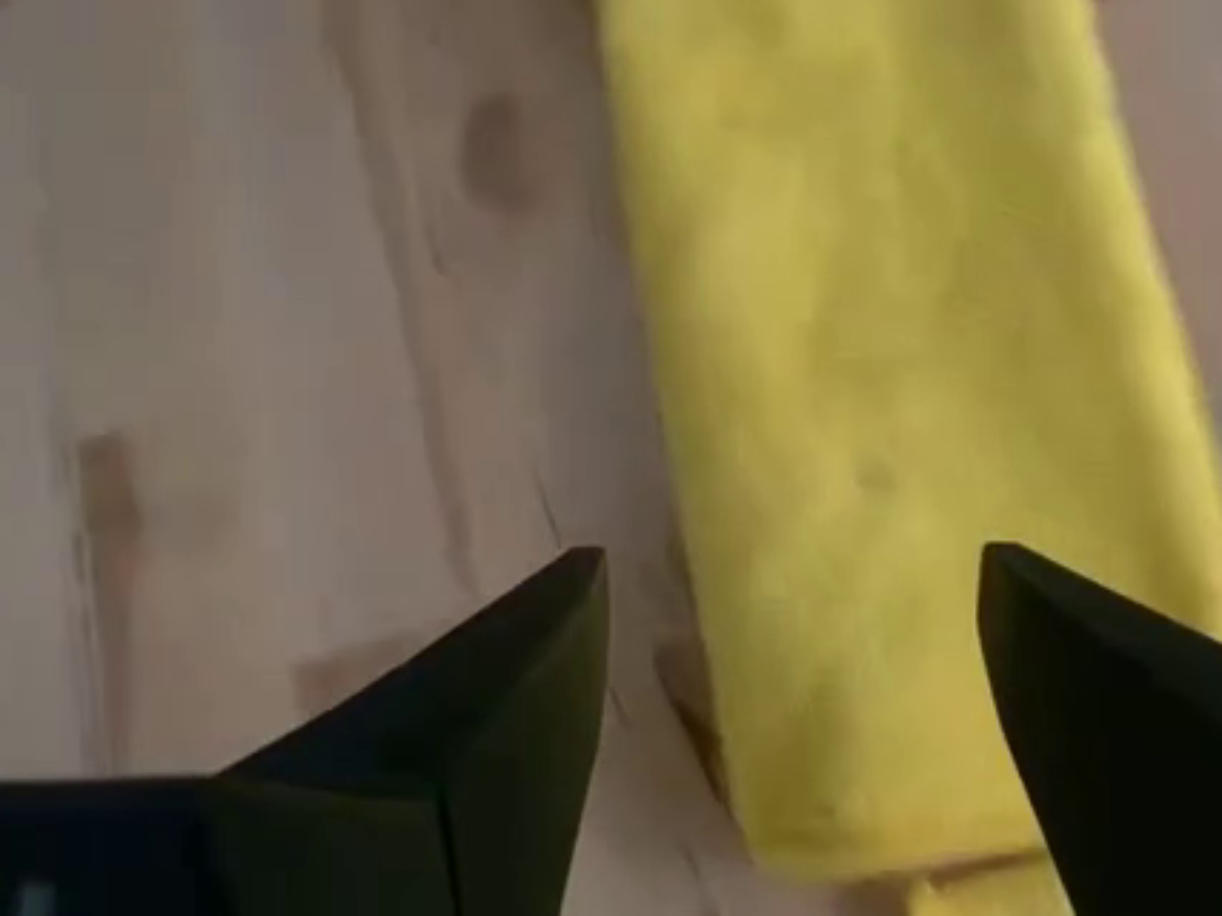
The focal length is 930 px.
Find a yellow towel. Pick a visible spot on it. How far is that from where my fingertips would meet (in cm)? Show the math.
Where the fingertips would meet: at (801, 587), depth ≈ 10.9 cm
Yellow towel: at (922, 370), depth ≈ 16.4 cm
Forward = object depth - fingertip depth = 16.4 - 10.9 = 5.5 cm
Right of the fingertips ≈ 2.7 cm
Down from the fingertips ≈ -2.9 cm
Distance = sqrt(forward^2 + right^2 + down^2) = sqrt(5.5^2 + 2.7^2 + (-2.9)^2) = 6.8 cm
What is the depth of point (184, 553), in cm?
20.5
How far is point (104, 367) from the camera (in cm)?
21.9
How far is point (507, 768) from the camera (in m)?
0.07
